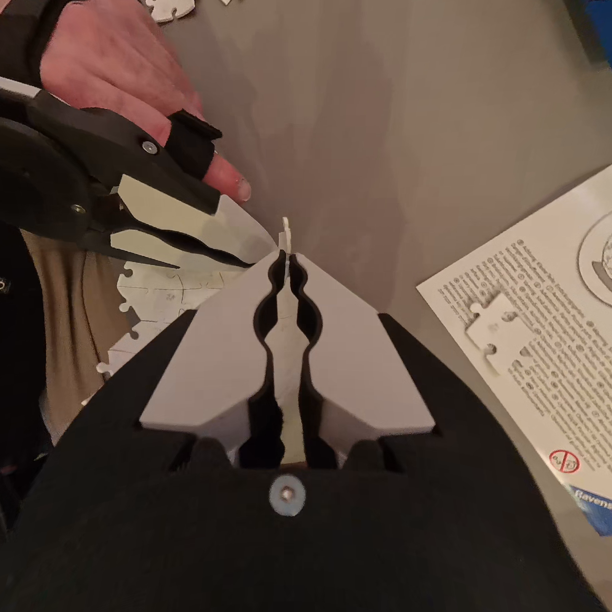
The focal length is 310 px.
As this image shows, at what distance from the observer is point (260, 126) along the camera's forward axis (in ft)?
0.641

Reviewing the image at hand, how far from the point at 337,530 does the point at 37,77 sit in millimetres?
173

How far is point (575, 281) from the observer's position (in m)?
0.157

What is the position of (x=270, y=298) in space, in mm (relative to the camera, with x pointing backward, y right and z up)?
(-102, -12, 3)

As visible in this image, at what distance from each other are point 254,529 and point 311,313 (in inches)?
2.45

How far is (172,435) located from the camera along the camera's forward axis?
2.47 inches

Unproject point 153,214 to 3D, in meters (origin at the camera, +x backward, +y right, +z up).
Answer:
(-0.138, -0.073, 0.044)

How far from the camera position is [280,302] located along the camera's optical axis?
0.206 m

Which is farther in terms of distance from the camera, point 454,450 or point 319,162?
point 319,162

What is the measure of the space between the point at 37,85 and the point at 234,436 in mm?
150

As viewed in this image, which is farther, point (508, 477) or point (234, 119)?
point (234, 119)

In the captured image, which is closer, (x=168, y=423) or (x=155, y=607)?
(x=155, y=607)

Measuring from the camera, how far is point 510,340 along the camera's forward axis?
0.168 m

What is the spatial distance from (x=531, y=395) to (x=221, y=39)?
0.951 ft

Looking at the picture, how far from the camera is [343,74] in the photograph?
176 millimetres

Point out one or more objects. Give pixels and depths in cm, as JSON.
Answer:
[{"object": "instruction sheet", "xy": [554, 334], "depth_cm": 16.4}, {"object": "grey table", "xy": [376, 85], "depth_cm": 17.2}]

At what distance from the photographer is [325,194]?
7.44 inches

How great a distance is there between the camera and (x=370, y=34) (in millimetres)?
169
